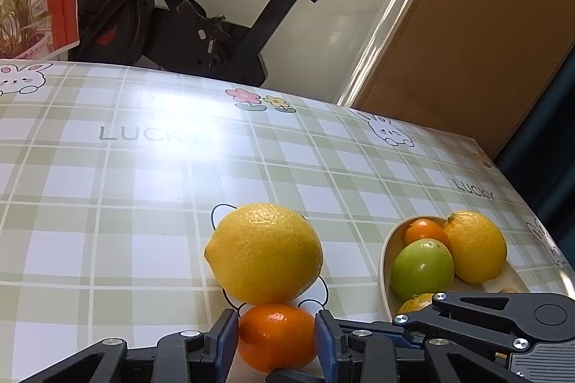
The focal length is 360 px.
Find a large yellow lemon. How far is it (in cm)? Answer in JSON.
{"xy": [264, 255], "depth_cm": 17.0}
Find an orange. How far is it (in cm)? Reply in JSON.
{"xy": [275, 332], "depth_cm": 15.2}
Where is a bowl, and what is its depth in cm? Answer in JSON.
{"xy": [509, 278], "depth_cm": 28.2}
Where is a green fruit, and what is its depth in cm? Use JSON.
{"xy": [422, 268], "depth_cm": 21.7}
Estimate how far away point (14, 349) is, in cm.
13.4
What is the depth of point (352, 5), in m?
1.03
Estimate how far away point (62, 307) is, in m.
0.16
